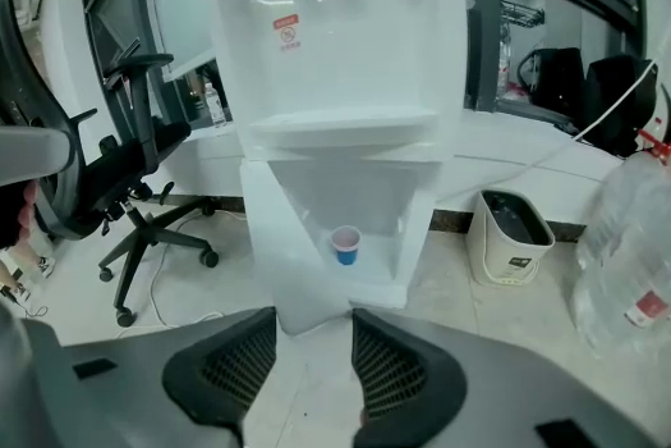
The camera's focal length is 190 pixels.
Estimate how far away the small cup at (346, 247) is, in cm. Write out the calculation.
Physical size ≈ 9.3 cm
Edge pixels: (346, 225), (346, 264)
Size in the image = 264 − 225 = 39 px
Depth = focal length × physical size ÷ size in the image = 190 × 9.3 ÷ 39 = 45.3 cm
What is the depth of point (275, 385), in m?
0.33
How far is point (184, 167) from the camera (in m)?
0.82
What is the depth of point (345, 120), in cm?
18.3
